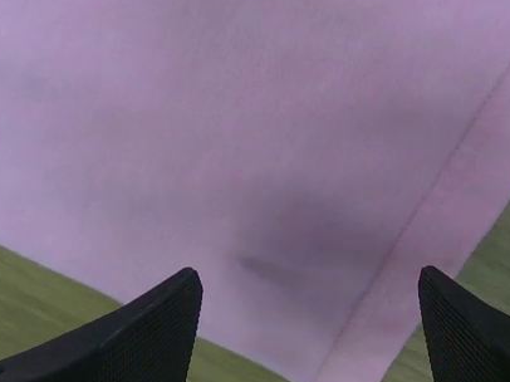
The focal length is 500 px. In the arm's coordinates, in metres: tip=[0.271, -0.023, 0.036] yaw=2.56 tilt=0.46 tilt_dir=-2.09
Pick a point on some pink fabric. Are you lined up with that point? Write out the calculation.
Pink fabric: at (295, 103)
Where the gripper would land: (312, 244)
Offset right in the image ≈ -0.004 m
Offset up in the image ≈ 0.048 m
Image right, in the arm's axes = (cos(yaw), sin(yaw)) = (cos(2.56), sin(2.56)) = (-0.836, 0.549)
Image up, in the arm's axes = (-sin(yaw), cos(yaw)) = (-0.549, -0.836)
Move = offset right · image right + offset up · image up = -0.004 · (-0.836, 0.549) + 0.048 · (-0.549, -0.836) = (-0.023, -0.042) m
Goal = tip + move = (0.271, -0.023) + (-0.023, -0.042) = (0.248, -0.065) m
Distance to move = √((-0.023)² + (-0.042)²) = 0.048 m
Lined up (within 0.02 m)? 0.048 ≥ 0.02, so no
